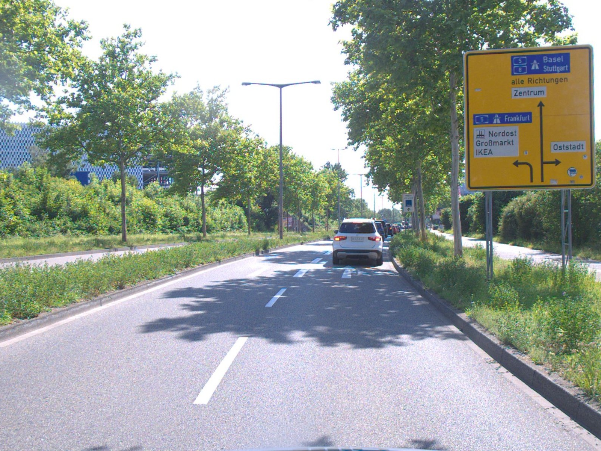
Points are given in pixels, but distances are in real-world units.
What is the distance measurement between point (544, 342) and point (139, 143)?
34.4 metres

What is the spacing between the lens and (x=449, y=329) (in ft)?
29.5

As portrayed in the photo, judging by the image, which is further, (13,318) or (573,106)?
(573,106)

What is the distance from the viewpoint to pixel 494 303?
982cm

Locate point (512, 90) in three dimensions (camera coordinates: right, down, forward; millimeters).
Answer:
(4887, -2964, 13928)

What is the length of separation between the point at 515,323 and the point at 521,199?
116 feet

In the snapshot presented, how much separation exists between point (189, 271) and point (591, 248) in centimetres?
2043

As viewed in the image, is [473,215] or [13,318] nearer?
[13,318]

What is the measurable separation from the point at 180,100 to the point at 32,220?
17.7 meters

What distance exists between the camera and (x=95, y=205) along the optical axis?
5847 cm

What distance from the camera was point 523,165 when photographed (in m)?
13.9

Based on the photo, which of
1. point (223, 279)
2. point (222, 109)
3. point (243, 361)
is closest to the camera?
point (243, 361)

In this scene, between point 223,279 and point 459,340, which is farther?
point 223,279

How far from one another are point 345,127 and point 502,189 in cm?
1999

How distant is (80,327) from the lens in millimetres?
8825

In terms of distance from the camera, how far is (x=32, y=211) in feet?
165

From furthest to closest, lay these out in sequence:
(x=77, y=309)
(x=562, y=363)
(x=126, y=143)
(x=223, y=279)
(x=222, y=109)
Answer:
(x=222, y=109) > (x=126, y=143) > (x=223, y=279) > (x=77, y=309) > (x=562, y=363)

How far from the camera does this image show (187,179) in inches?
1938

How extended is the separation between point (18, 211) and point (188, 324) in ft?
142

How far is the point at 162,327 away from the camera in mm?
8885

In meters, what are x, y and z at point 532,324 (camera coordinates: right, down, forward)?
(3.08, 1.25, 8.03)

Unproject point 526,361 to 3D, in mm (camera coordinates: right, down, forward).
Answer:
(2368, 1359, 6331)

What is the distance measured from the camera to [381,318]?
9.91 metres
